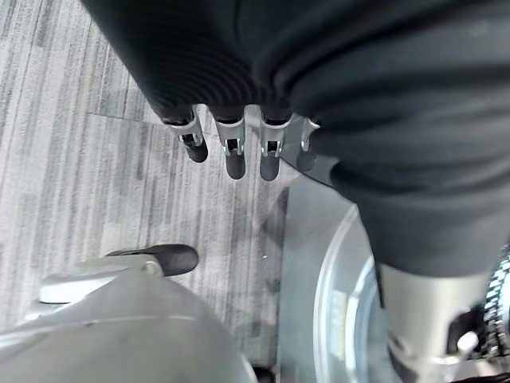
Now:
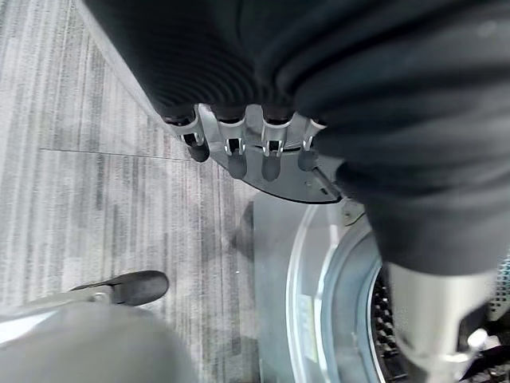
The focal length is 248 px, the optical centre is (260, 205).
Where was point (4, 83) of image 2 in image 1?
[56, 42]
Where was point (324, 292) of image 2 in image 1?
[363, 292]
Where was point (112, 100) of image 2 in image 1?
hidden
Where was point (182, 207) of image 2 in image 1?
[218, 186]
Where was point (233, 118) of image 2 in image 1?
on the gripper
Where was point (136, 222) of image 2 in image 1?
[173, 195]
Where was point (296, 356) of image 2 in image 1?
[321, 349]
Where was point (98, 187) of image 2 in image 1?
[140, 157]
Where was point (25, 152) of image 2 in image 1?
[73, 114]
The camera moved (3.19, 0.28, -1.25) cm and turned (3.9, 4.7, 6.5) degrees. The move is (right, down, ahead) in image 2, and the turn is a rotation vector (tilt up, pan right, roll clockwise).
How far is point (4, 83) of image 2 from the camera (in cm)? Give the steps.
Match in image 1: (56, 42)
Lens distortion: small
With the camera's turn undone = (56, 42) rotated by (-3.9, -4.7, -6.5) degrees = (11, 80)
Shift in x = 11 - 4 = 7 px, too small to triangulate
Estimated depth: about 47.0 cm
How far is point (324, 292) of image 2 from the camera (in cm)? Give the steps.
Match in image 1: (363, 292)
Lens distortion: small
With the camera's turn undone = (363, 292) rotated by (-3.9, -4.7, -6.5) degrees = (352, 297)
Shift in x = 352 - 324 = 28 px
Pixels from centre = 352 - 260 = 92 px
Depth = (focal length * move right - pixels from centre * move ahead) / shift = (248 * 3.19 - 92 * (-1.25)) / 28 = (791.12 - (-115)) / 28 = 906.12 / 28 = 32.4 cm
